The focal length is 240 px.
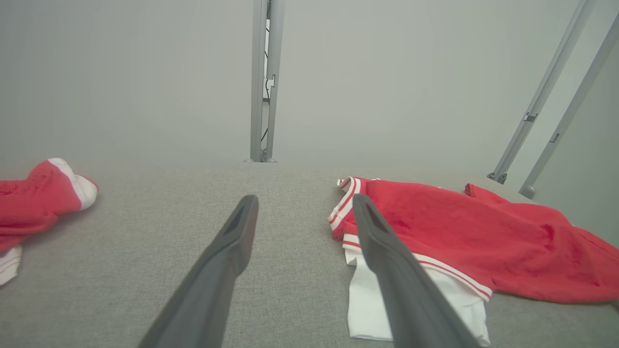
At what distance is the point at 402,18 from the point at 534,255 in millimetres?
670

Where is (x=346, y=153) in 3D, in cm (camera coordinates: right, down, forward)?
(12.8, -10.9, 83.5)

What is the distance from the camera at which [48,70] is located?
0.540m

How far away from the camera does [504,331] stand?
0.209 meters

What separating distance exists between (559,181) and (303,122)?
0.910 metres

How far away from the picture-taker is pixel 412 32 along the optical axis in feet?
2.213

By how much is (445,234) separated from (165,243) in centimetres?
32.4

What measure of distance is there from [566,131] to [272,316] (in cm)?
111.7

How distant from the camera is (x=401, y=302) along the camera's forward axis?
0.064 metres

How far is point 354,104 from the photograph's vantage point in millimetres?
751

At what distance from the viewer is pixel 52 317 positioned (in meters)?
0.165

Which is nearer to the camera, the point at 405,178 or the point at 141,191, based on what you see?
the point at 141,191

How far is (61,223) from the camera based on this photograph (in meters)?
0.245

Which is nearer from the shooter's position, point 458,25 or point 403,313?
point 403,313

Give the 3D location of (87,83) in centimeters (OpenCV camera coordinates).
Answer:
(-56.2, -25.7, 57.3)

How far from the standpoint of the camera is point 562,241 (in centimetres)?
28.7

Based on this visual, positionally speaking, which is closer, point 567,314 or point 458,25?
point 567,314

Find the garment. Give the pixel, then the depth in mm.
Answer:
[464, 231], 296 mm
